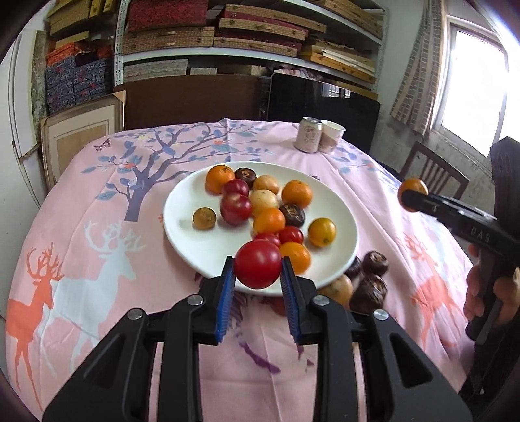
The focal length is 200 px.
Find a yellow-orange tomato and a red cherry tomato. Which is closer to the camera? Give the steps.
Yellow-orange tomato: pixel (298, 254), depth ≈ 19.4 cm
Red cherry tomato: pixel (257, 266), depth ≈ 10.6 cm
Depths: 10.6 < 19.4
Answer: red cherry tomato
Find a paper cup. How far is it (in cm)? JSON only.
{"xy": [333, 130], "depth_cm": 48.0}
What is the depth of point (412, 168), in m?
1.137
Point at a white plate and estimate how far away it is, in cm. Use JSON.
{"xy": [204, 249], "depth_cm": 22.0}
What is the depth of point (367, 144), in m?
1.425
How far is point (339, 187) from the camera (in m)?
0.395
